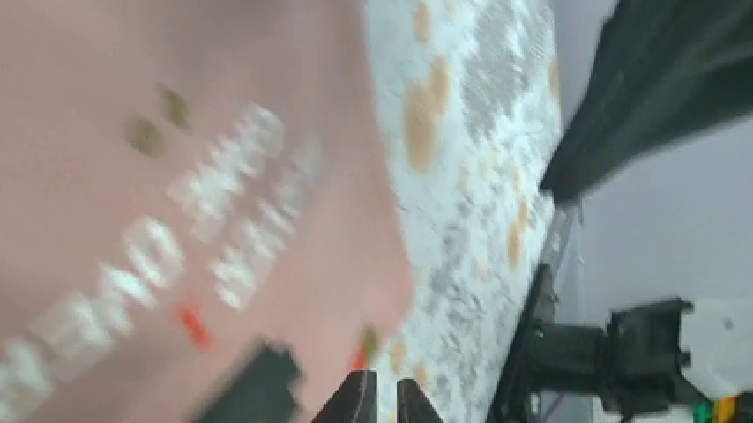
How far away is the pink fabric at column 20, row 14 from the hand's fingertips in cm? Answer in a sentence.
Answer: I'd put it at 10.1 centimeters.
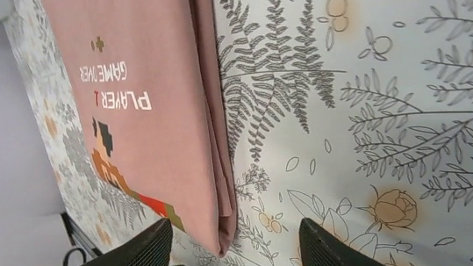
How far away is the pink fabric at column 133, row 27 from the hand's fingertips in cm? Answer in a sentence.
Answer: I'd put it at 14.5 centimeters.
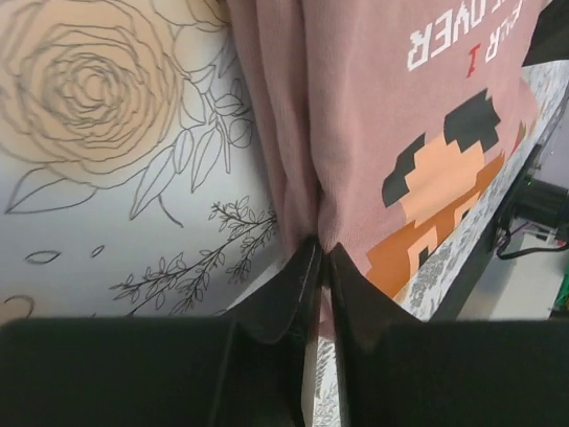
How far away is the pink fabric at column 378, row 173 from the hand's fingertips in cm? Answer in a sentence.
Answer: I'd put it at 3.4 centimeters.
